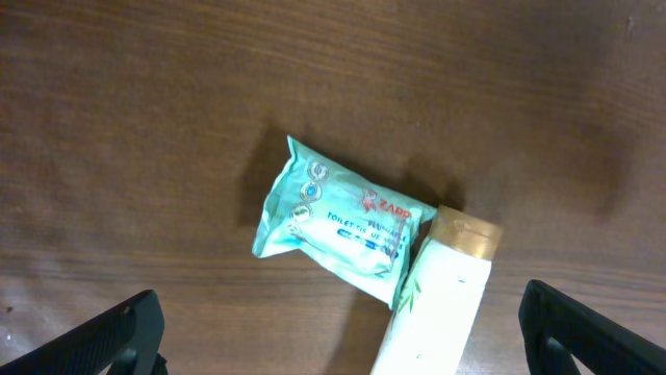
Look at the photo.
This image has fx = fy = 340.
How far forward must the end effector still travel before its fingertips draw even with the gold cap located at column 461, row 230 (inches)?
5.0 in
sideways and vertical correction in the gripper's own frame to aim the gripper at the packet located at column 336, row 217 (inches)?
Right: 0.1 in, down: 1.6 in
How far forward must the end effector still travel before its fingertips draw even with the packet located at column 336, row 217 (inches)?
4.7 in
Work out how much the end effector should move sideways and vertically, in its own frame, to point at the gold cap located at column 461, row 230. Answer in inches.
Right: 3.5 in, down: 2.2 in
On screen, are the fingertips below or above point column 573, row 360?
Above
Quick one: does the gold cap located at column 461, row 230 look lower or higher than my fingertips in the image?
Higher
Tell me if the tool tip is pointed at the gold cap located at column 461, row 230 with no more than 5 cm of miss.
Nope
